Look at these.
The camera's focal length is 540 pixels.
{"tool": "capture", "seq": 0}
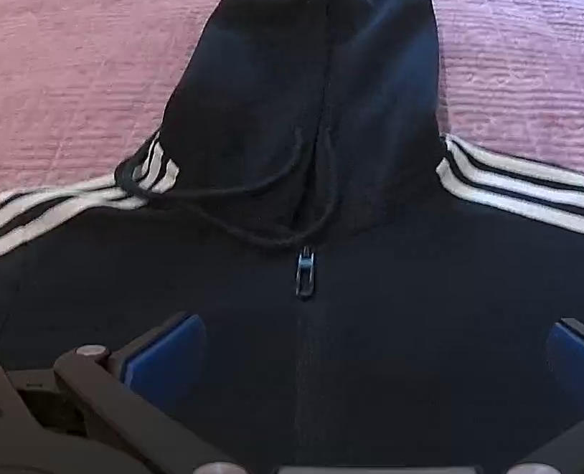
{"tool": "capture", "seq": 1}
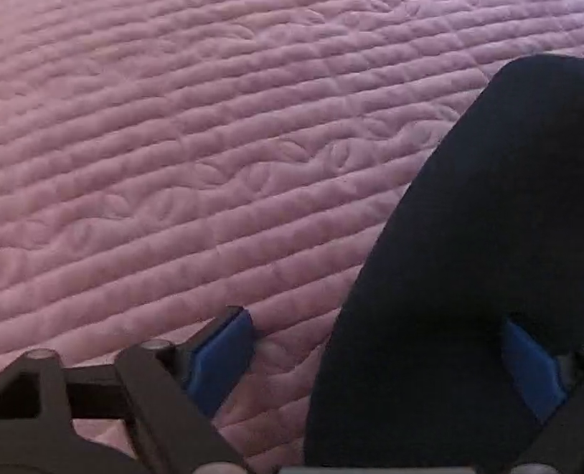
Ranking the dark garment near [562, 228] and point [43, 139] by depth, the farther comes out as point [43, 139].
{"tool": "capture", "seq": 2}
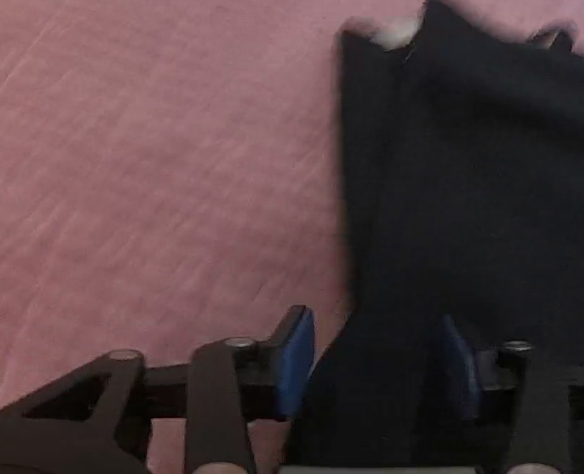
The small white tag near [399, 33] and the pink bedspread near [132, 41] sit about 0.150 m from each other.
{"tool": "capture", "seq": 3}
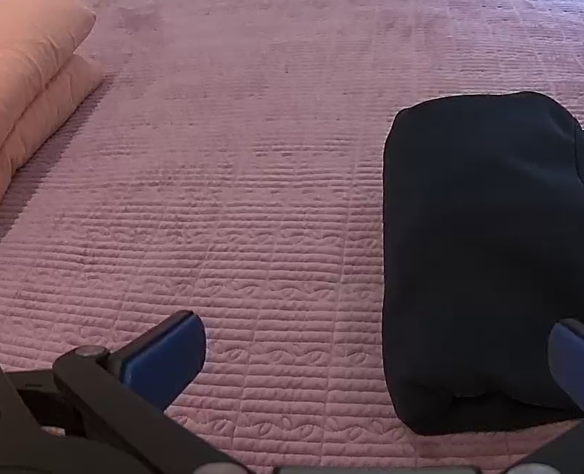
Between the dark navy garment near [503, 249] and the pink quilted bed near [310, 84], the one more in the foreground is the dark navy garment.
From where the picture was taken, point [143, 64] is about 0.859 m away.
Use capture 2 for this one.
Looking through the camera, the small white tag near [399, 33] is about 0.290 m away.
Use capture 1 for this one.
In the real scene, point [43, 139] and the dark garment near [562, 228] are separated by 0.177 m, point to point.
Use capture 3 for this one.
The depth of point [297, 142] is 0.643 m.
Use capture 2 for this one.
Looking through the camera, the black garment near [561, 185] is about 0.236 m away.
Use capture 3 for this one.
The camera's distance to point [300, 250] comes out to 0.512 m.
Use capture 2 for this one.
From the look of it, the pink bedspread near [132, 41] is 0.250 m from the camera.
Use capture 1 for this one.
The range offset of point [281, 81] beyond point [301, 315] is 0.036 m.
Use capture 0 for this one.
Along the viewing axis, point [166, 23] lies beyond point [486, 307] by 0.220 m.
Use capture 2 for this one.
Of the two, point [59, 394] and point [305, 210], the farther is point [305, 210].
